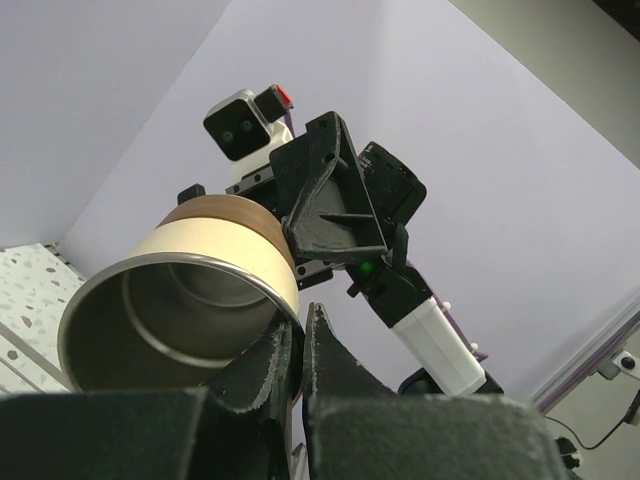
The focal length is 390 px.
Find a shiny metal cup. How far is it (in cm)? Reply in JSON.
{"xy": [161, 320], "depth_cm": 16.6}
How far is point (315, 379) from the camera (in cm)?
7.8
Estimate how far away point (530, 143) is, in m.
0.757
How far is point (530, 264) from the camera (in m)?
0.790
